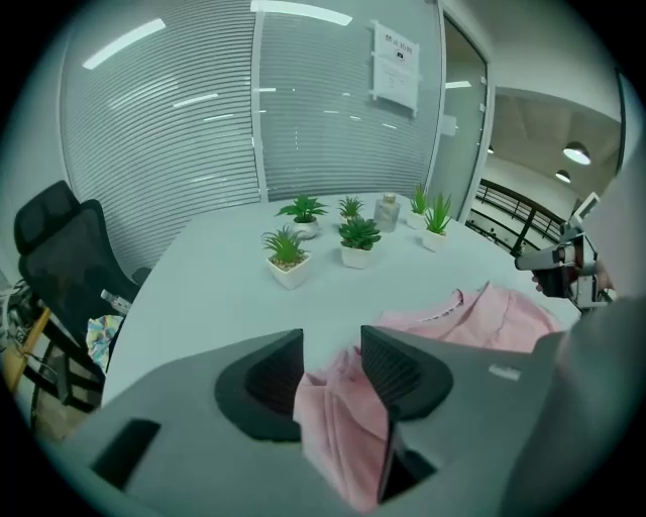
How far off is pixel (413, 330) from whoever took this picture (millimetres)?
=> 165 millimetres
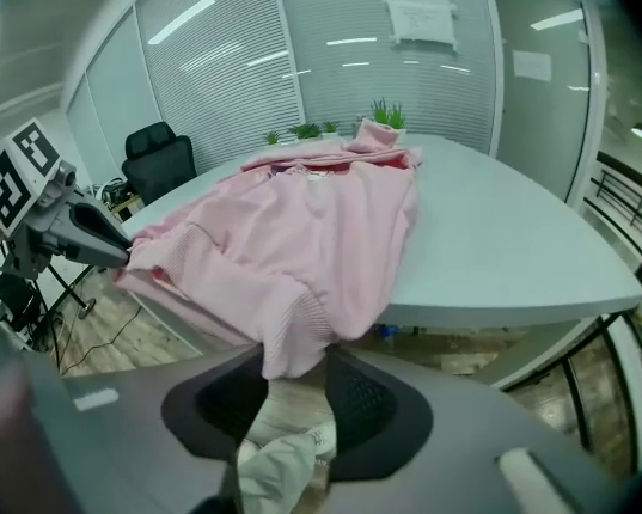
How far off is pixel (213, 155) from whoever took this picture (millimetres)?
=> 1076 millimetres
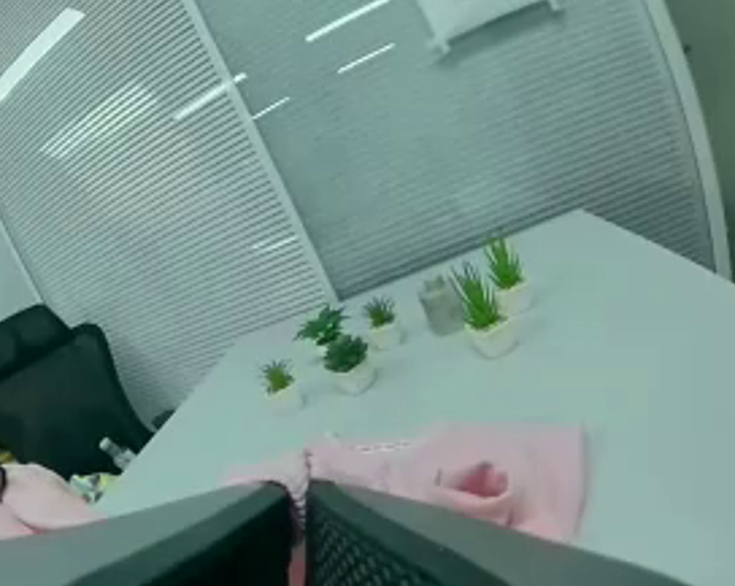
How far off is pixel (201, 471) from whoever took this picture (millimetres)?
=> 565 millimetres
